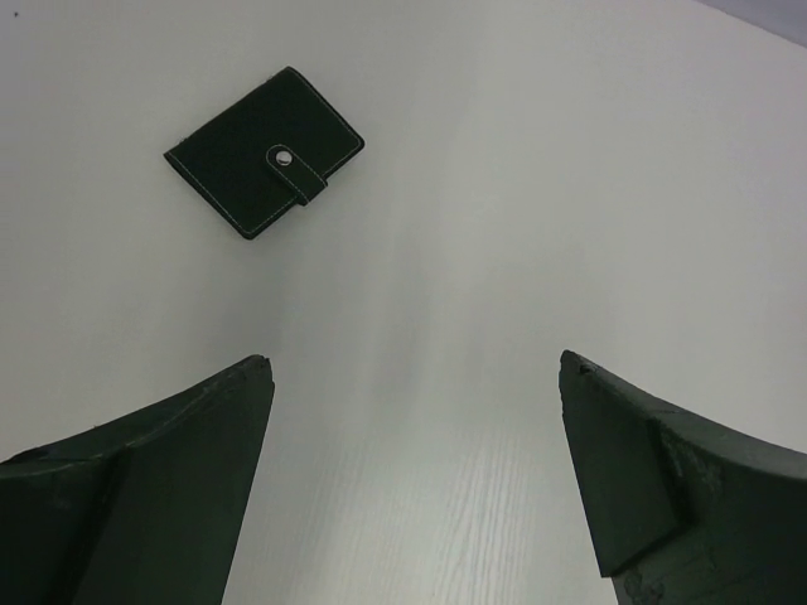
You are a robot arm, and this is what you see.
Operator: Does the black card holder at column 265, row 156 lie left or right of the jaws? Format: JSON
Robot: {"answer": "left"}
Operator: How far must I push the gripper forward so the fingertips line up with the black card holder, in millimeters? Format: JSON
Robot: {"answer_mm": 196}
